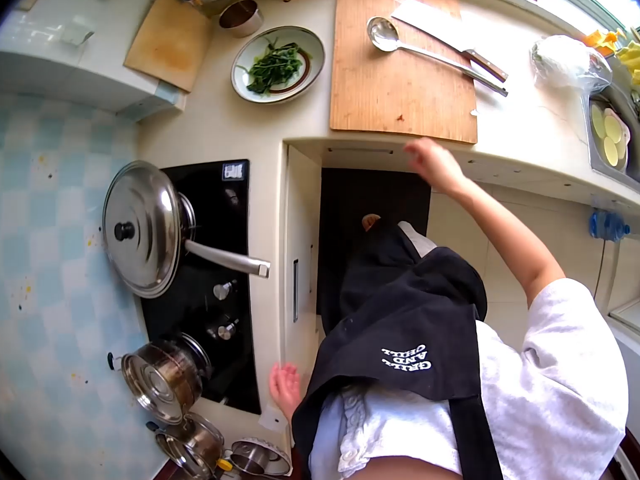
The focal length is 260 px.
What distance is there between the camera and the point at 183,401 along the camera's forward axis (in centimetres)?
51.6

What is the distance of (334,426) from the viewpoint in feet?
0.685

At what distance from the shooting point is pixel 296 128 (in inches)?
22.07

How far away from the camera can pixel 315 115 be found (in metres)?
0.545

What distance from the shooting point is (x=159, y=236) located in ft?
1.633

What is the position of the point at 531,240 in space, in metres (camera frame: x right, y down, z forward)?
(0.306, -0.003, 0.280)

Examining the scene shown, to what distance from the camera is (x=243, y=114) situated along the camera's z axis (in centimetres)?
58.1

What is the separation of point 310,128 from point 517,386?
586 millimetres

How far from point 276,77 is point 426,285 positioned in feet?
1.840

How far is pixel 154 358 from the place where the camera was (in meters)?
0.534

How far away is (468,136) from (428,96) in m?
0.128

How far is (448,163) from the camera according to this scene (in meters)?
0.383

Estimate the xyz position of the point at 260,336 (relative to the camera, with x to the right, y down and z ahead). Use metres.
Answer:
(-0.163, 0.258, 0.650)

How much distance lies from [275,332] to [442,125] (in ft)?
2.138

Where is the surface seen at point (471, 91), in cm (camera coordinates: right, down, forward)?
(35.3, -35.6, 45.8)

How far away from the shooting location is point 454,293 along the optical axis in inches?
15.66
